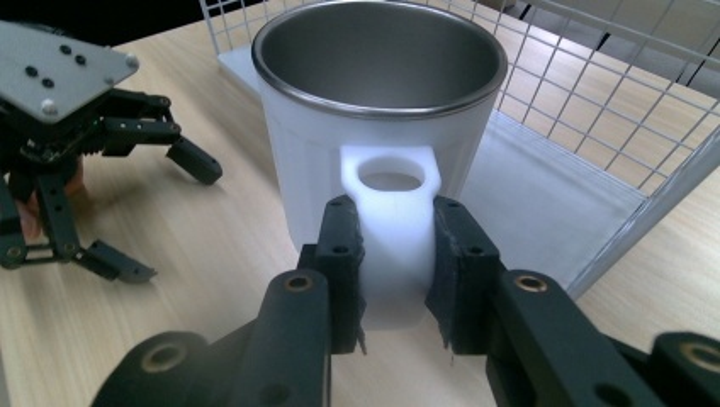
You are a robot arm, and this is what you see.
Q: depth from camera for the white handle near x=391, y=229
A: 8.9 centimeters.
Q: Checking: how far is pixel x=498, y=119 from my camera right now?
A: 33.2 centimeters.
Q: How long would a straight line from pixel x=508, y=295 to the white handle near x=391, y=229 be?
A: 3.1 centimeters.
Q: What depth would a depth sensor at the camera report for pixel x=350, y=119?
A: 10.2 centimeters.
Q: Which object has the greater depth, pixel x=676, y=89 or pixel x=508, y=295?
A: Pixel x=676, y=89.
